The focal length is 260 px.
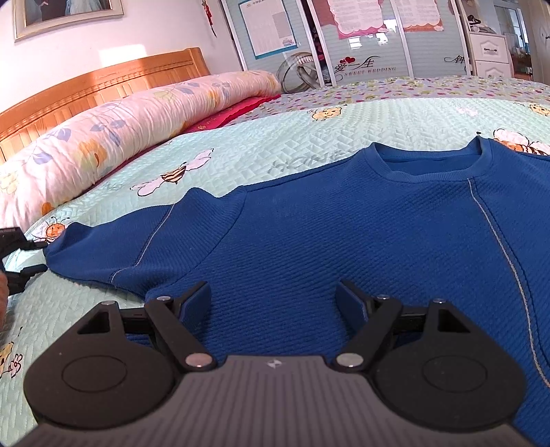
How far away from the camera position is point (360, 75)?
1790mm

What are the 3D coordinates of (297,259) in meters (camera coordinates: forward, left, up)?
(0.167, -0.014, -0.023)

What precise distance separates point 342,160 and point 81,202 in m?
0.60

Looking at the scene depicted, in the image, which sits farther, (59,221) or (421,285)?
(59,221)

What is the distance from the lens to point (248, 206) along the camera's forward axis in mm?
244

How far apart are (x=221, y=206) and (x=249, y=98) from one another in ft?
3.73

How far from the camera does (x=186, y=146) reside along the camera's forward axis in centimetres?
67.0

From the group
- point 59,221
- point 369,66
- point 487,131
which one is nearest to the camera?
point 487,131

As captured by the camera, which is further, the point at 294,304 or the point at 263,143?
the point at 263,143

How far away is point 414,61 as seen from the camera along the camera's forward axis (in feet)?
5.04

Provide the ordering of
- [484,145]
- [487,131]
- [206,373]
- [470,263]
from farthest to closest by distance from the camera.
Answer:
[487,131] > [484,145] > [470,263] > [206,373]

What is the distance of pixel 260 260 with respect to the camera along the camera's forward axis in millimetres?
177

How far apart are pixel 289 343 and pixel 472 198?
16.7 centimetres

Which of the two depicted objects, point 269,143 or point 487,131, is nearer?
point 487,131

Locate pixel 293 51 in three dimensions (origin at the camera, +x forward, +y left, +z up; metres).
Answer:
(1.847, -0.150, 1.500)

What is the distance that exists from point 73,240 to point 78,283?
4.74 inches

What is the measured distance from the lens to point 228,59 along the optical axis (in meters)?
1.90

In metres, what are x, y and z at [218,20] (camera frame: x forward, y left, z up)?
(1.696, 0.513, 1.815)

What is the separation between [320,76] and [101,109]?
6.126 ft

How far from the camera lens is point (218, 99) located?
94.3 cm

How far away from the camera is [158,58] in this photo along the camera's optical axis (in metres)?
1.10

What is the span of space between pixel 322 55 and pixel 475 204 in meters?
2.18

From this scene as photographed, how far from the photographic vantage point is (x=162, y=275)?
0.17 m
